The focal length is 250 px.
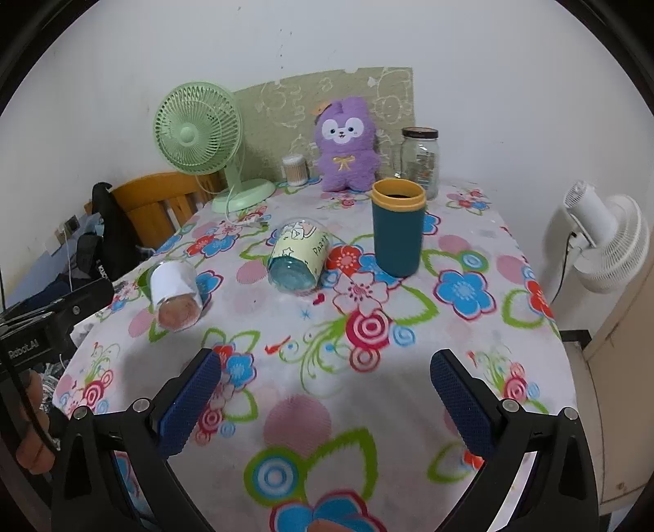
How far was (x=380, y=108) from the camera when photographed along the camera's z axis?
18.90 inches

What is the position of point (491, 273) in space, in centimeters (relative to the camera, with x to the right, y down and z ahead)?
(22.4, -0.8, 28.7)

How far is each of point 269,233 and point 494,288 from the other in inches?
14.62

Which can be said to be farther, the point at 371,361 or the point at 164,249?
the point at 164,249

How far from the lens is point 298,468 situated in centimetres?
15.9

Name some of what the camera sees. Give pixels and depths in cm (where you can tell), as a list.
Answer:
- white fan (605, 242)
- white label (173, 278): 27.3 cm
- pale printed label (301, 258): 27.1 cm

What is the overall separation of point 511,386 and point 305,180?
610 mm

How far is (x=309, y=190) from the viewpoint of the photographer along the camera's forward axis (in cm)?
57.4

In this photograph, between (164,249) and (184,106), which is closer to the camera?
(184,106)

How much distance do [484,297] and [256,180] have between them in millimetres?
612

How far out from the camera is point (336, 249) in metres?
0.371

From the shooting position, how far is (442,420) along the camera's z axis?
17.0cm

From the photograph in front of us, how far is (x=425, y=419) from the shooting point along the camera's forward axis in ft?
0.573

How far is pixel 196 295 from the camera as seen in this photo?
0.942 feet

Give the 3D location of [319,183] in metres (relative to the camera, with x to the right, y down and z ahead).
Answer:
(-0.015, -0.244, 0.607)

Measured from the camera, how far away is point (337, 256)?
0.360 meters

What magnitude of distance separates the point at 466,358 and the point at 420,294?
0.318ft

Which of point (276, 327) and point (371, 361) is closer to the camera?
point (371, 361)
